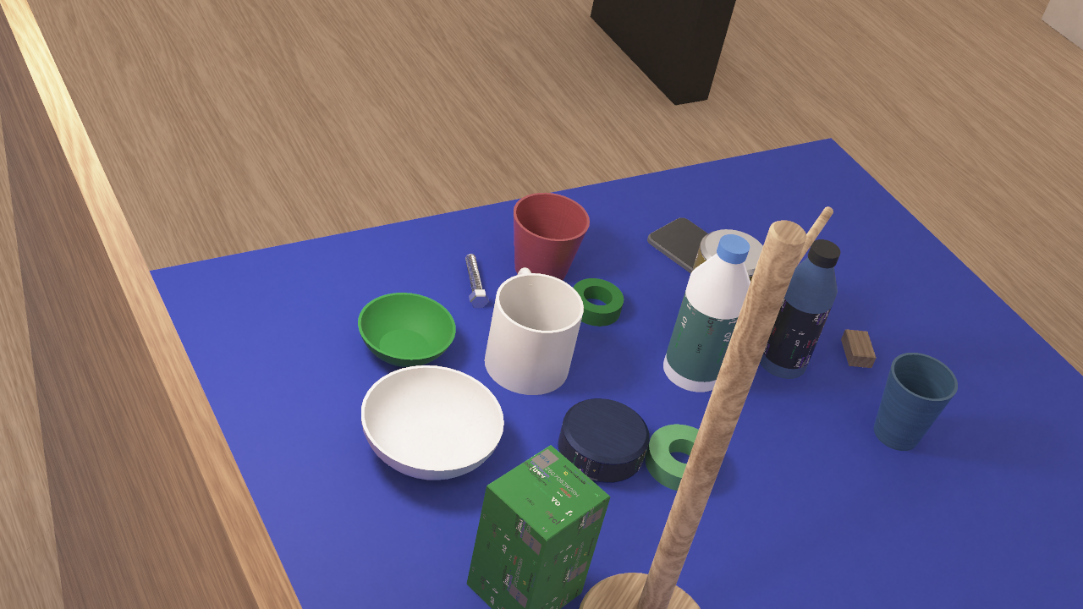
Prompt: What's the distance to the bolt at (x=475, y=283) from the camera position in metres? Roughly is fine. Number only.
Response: 1.4

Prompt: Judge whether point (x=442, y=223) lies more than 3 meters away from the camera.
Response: no

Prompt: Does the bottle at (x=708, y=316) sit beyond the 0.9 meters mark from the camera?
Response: yes

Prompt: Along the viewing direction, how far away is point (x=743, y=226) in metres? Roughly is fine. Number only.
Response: 1.6

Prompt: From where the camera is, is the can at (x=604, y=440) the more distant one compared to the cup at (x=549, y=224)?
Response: no

